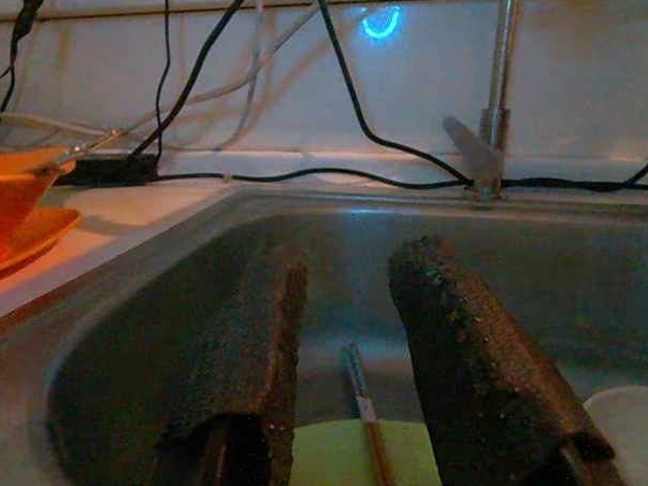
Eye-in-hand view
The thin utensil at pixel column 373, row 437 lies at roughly 35.9 cm from the camera.
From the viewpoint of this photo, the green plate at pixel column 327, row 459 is 33.7 cm away.
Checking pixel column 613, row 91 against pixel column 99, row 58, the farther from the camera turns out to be pixel column 99, row 58.
